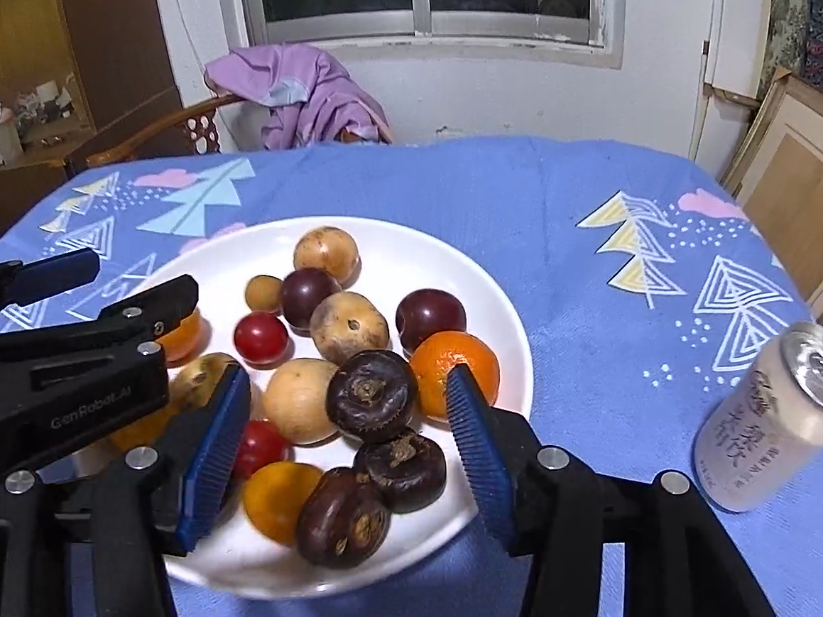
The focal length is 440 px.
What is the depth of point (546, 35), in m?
1.079
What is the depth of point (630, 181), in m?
0.367
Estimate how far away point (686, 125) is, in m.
0.999
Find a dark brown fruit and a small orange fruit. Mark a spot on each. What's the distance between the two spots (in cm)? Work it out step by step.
Dark brown fruit: pixel (373, 392), depth: about 18.4 cm
Small orange fruit: pixel (444, 350), depth: about 19.6 cm
Offset across the image: about 3.7 cm
Depth offset = 19.6 - 18.4 = 1.2 cm
Straight-line distance = sqrt(offset across the image^2 + depth offset^2) = sqrt(3.7^2 + 1.2^2) = 3.9 cm
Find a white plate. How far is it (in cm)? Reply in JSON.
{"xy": [238, 561], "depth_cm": 15.1}
